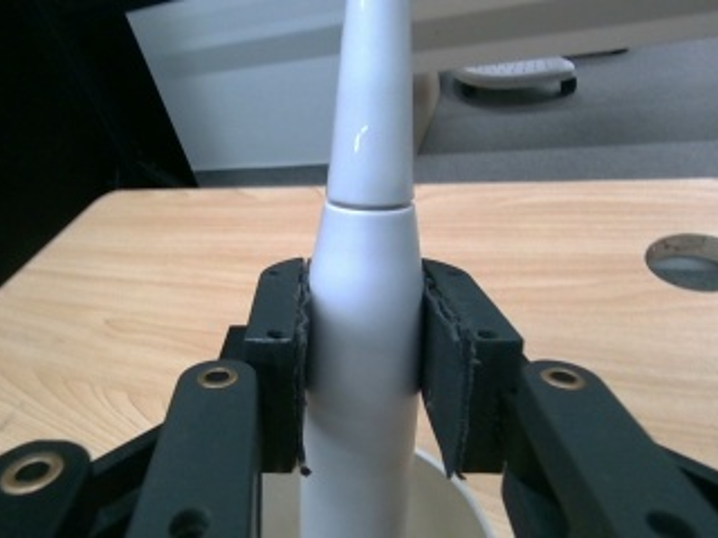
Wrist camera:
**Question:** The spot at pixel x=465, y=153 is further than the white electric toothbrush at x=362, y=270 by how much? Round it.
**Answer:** 1.43 m.

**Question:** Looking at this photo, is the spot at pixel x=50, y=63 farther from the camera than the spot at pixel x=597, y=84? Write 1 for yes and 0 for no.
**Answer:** 0

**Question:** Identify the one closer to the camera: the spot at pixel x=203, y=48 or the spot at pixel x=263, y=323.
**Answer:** The spot at pixel x=263, y=323.

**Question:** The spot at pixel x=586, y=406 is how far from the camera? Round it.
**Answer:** 0.07 m.

